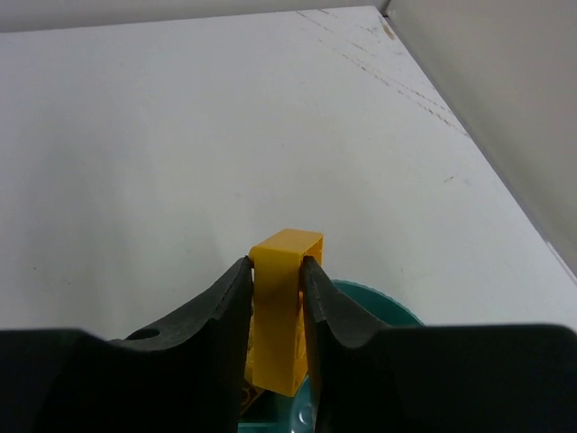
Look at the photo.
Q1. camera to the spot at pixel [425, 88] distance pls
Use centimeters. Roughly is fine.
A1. 45 centimeters

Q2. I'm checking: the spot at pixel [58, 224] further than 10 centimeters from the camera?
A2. Yes

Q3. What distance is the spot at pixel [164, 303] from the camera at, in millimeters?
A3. 274 millimeters

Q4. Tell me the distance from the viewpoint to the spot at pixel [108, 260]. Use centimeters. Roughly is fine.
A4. 28 centimeters

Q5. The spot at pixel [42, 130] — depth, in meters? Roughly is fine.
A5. 0.32 meters

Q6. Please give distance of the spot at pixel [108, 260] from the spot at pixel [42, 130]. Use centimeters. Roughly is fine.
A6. 14 centimeters

